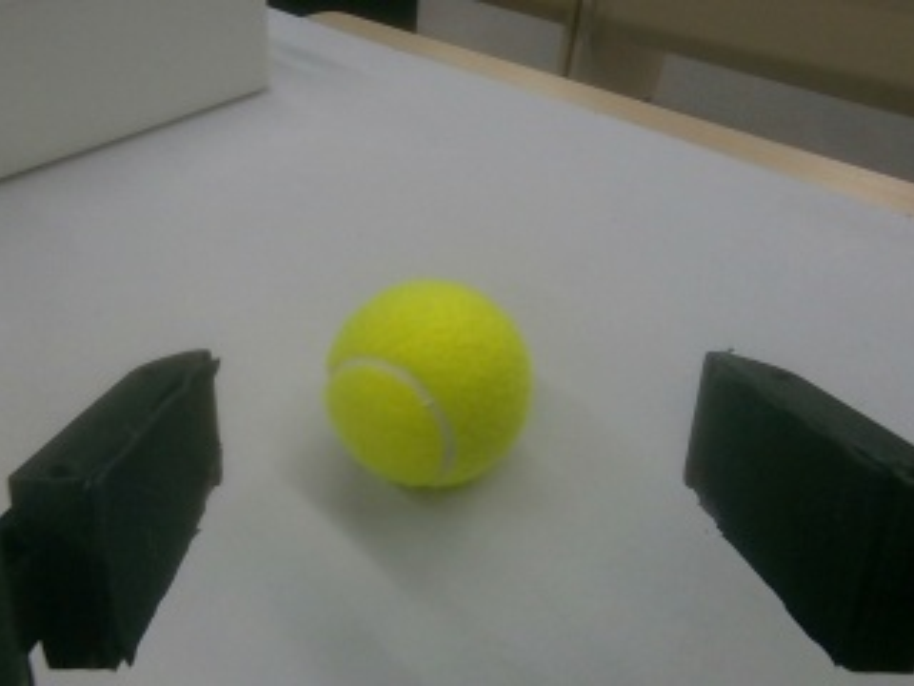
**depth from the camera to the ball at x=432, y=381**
6.9 in

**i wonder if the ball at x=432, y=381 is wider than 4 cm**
Yes

